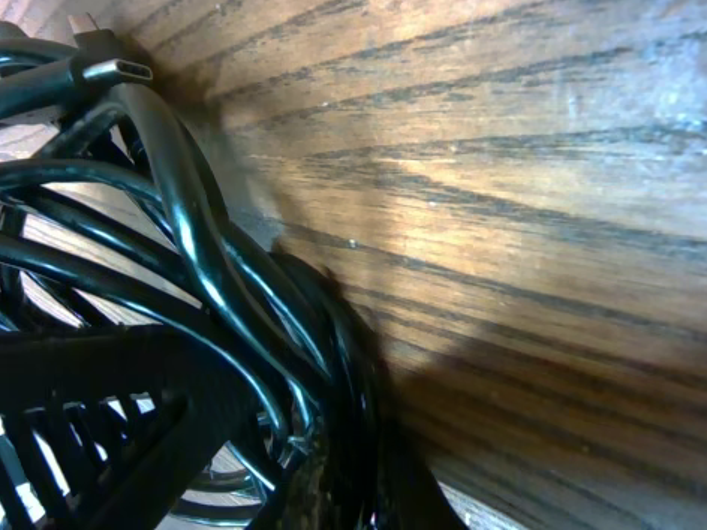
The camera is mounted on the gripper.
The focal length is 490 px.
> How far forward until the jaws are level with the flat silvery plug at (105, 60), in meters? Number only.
0.033
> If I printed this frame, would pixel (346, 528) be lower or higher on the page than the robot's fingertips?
lower
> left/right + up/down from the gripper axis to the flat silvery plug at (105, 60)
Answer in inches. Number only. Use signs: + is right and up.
-2.1, 2.6
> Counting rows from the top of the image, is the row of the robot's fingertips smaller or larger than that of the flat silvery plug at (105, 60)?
larger
